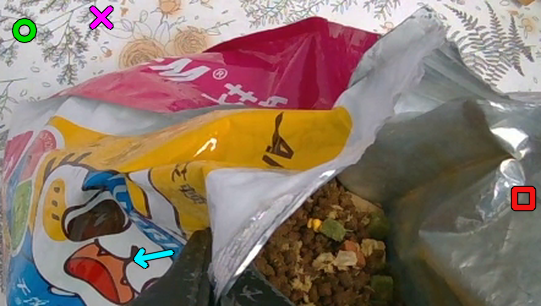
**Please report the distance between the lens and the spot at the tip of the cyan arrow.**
approximately 0.182m

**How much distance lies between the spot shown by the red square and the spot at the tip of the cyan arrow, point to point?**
approximately 0.166m

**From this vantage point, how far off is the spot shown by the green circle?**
approximately 0.401m

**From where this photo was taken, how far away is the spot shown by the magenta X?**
approximately 0.419m

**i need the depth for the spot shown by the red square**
approximately 0.235m

